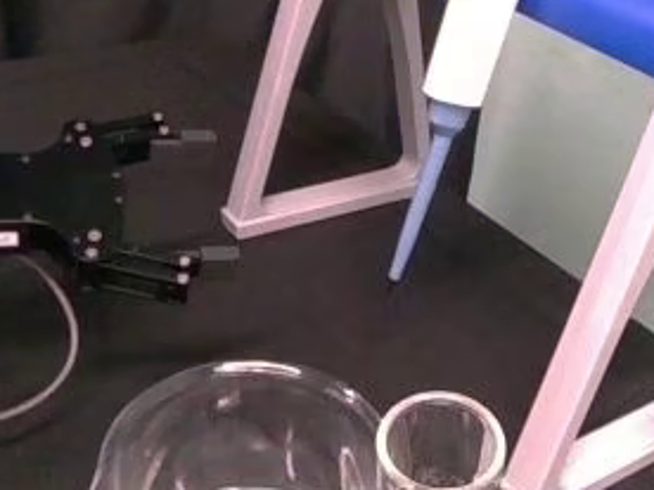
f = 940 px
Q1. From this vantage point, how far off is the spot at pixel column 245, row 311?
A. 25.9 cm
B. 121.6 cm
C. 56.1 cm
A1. C. 56.1 cm

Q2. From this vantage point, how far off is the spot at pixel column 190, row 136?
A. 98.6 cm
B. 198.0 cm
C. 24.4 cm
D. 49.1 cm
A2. D. 49.1 cm

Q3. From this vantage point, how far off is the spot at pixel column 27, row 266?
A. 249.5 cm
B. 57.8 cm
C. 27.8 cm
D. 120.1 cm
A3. B. 57.8 cm

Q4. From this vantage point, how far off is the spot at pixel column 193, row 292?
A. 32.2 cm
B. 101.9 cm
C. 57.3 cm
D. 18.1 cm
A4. C. 57.3 cm

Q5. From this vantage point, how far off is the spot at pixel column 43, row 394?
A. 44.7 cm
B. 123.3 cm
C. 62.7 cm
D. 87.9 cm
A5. A. 44.7 cm

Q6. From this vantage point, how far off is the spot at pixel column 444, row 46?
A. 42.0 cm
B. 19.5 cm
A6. A. 42.0 cm

